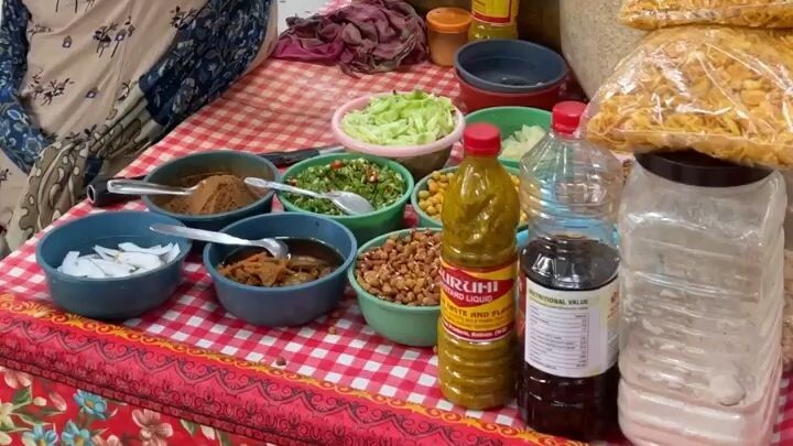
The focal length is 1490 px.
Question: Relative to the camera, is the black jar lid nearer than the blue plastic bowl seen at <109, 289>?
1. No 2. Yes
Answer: 2. Yes

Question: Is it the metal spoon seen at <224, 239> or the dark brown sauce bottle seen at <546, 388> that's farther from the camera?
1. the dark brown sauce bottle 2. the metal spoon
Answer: 2. the metal spoon

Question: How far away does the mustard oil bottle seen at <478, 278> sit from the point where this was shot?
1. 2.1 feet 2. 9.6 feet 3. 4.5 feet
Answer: 3. 4.5 feet

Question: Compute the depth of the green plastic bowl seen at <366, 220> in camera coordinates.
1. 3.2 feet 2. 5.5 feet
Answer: 2. 5.5 feet

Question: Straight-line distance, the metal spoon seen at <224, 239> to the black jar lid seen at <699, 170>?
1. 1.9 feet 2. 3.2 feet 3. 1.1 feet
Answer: 1. 1.9 feet

